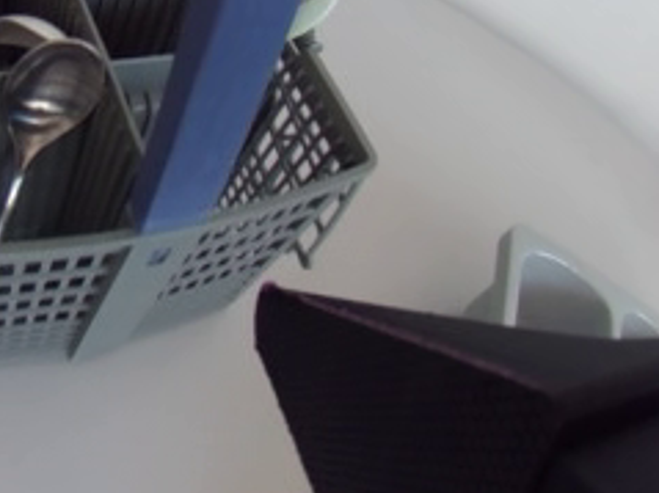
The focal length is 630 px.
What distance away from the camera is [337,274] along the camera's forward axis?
0.322m

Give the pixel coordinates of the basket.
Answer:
(51, 199)

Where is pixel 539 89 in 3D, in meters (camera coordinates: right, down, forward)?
(0.192, -0.123, 0.521)

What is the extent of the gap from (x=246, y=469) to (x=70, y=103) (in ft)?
0.546

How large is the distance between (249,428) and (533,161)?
306mm

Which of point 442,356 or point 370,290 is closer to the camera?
point 442,356

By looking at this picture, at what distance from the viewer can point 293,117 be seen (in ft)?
0.717

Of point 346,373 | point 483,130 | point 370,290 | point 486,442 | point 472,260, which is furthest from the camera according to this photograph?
point 483,130

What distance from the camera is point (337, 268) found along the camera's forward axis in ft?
1.061

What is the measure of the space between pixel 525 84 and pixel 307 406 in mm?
466

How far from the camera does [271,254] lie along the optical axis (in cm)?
23.2

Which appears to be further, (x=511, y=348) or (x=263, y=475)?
(x=263, y=475)

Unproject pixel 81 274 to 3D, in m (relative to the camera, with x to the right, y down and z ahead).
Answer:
(-0.068, 0.009, 0.164)

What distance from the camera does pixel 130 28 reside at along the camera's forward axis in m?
0.239

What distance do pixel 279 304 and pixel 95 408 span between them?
0.151m

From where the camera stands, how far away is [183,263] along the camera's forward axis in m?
0.192

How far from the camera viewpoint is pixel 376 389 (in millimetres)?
91

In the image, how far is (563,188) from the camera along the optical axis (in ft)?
1.525
